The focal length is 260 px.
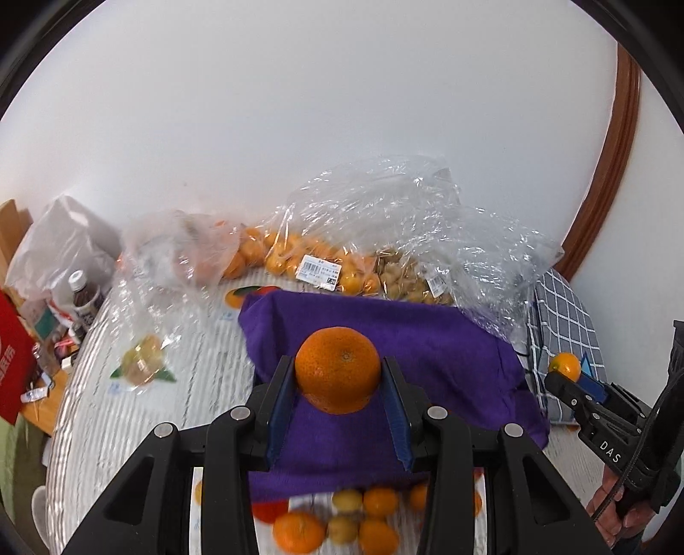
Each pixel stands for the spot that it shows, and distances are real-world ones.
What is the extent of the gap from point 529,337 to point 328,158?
43.4 centimetres

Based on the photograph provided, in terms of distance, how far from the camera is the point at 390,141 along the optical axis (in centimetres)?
35.3

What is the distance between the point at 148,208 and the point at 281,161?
0.874ft

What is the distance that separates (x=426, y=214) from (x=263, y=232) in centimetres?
24.6

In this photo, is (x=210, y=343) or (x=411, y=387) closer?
(x=411, y=387)

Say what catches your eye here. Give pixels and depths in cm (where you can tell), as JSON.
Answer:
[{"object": "bottle", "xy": [84, 295]}, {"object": "purple towel", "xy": [428, 342], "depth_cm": 33.0}]

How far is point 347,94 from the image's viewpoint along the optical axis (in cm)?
29.7

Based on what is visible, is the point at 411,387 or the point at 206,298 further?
the point at 206,298

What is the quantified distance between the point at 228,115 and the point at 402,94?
261 millimetres

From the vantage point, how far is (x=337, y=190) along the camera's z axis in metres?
0.354

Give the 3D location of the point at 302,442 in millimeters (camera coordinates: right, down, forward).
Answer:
(-32, 135, 213)

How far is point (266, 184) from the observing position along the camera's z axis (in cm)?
38.1

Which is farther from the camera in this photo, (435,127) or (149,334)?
(435,127)

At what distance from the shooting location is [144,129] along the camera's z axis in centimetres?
27.4

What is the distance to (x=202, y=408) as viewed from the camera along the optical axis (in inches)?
8.55

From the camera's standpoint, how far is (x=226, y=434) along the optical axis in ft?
0.212

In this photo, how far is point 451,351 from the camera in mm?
325

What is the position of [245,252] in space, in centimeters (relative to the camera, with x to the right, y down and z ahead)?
(-13.7, -6.4, 37.1)
